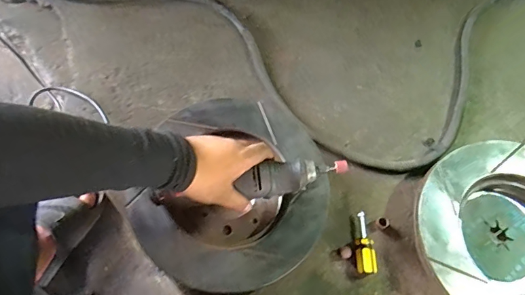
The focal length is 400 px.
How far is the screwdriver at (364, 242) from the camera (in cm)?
52.3
